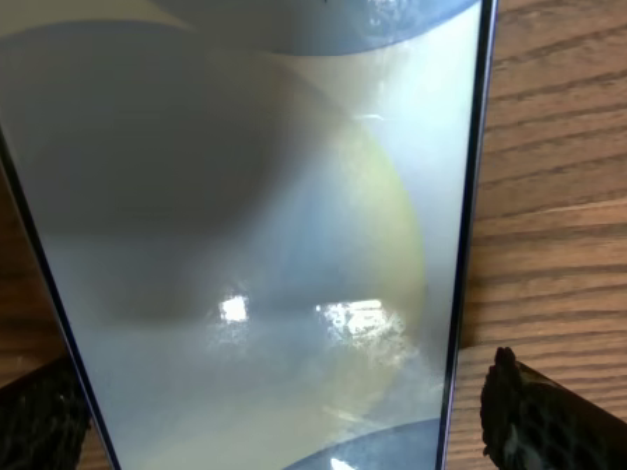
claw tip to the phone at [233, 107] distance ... 5.7 cm.
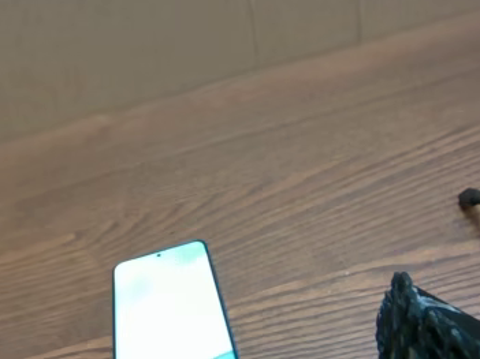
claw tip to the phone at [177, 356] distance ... 19.0 cm.
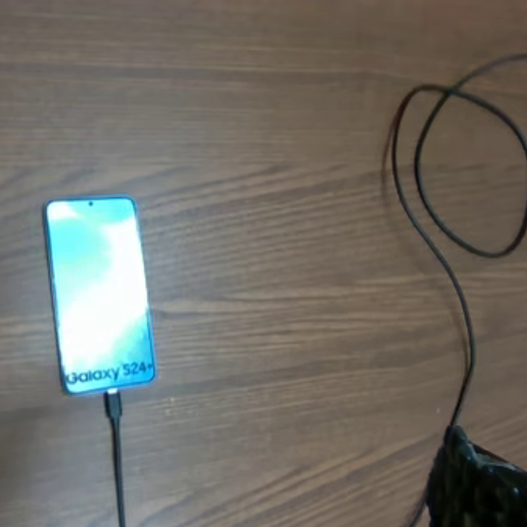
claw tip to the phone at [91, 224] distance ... 34.1 cm.
